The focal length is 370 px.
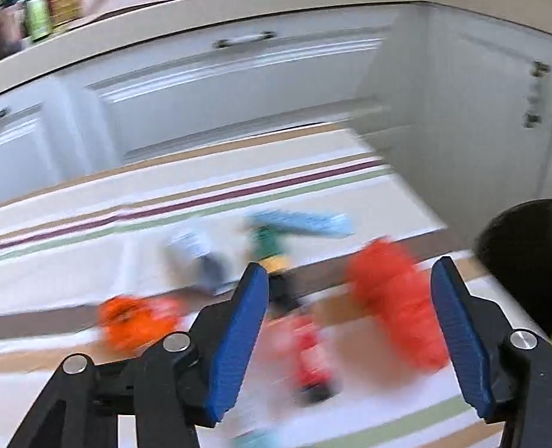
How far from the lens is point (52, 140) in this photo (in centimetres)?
66.5

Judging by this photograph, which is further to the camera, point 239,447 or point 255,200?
point 255,200

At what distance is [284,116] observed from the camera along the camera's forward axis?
0.775m

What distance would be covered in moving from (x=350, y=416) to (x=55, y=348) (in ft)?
0.739

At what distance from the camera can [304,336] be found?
0.676 ft

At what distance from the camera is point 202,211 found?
359 millimetres

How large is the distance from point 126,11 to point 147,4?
0.043 metres

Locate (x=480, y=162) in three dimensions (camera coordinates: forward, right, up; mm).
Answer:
(672, 424, 124)

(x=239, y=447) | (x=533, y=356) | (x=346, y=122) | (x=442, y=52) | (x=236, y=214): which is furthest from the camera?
(x=346, y=122)

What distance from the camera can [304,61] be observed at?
70.5 cm

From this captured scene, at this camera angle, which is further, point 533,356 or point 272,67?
point 272,67

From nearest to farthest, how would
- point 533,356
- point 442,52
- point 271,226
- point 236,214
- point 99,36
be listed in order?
1. point 533,356
2. point 271,226
3. point 236,214
4. point 99,36
5. point 442,52

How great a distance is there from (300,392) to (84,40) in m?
0.683

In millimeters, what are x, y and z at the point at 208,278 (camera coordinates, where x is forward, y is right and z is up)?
(259, -49, -39)

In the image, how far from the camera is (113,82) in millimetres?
642

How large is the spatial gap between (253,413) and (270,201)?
21.2cm

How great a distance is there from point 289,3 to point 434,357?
0.663 metres

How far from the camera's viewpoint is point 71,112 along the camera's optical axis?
65.3 cm

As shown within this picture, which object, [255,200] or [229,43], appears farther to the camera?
[229,43]

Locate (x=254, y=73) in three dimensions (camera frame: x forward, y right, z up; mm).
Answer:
(699, -51, 301)

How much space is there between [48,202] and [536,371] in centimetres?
51.9

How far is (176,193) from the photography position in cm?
39.0

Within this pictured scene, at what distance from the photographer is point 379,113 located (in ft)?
2.699
